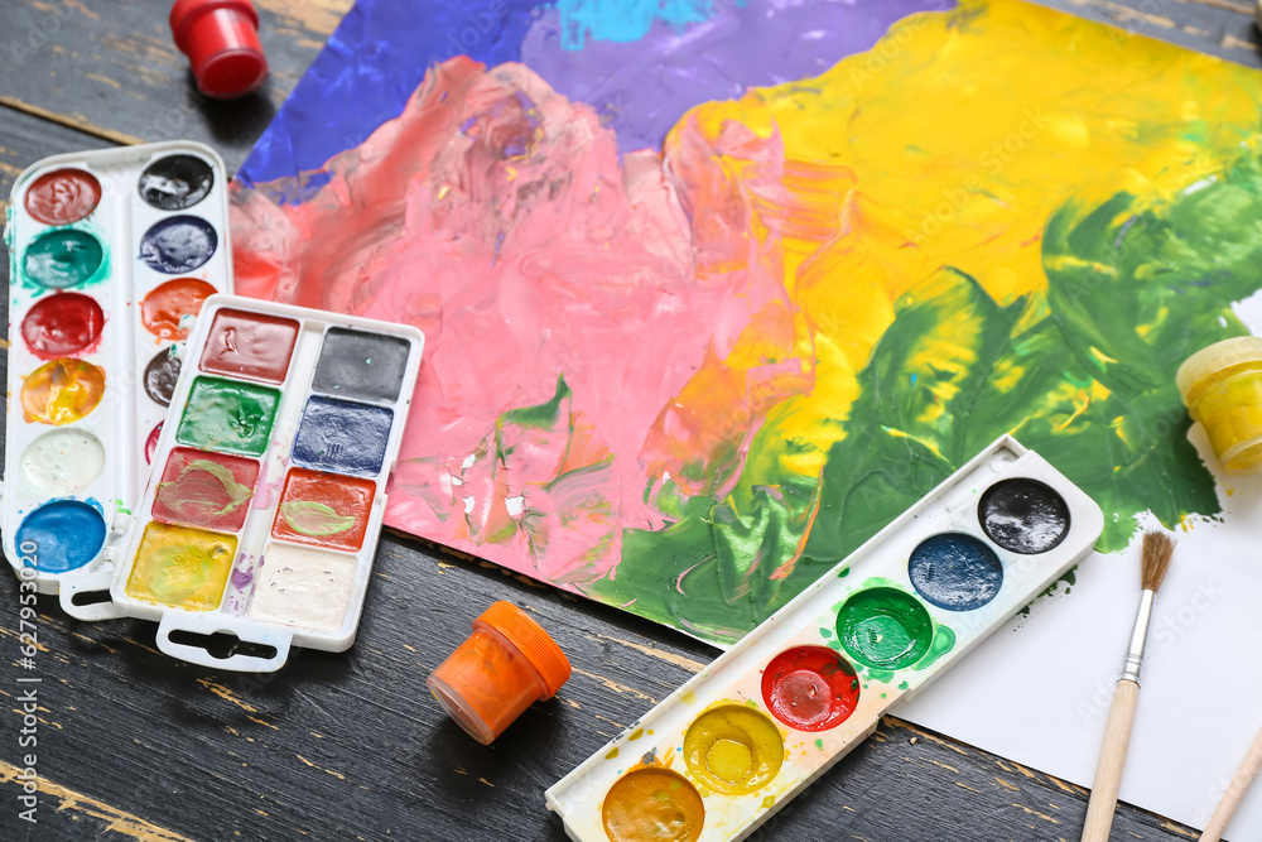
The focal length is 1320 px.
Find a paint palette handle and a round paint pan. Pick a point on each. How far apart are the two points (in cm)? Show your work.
Paint palette handle: at (211, 639), depth ≈ 38.9 cm
Round paint pan: at (810, 688), depth ≈ 38.0 cm
Offset across the image ≈ 17.6 cm
Depth offset = 38.9 - 38.0 = 0.9 cm
Distance = sqrt(offset across the image^2 + depth offset^2) = sqrt(17.6^2 + 0.9^2) = 17.6 cm
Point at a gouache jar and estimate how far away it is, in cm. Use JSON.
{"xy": [499, 672], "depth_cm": 37.5}
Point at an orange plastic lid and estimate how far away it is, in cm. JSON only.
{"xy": [529, 643], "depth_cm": 37.4}
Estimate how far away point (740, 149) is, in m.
0.47
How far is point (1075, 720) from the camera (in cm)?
38.0
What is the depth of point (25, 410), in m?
0.41
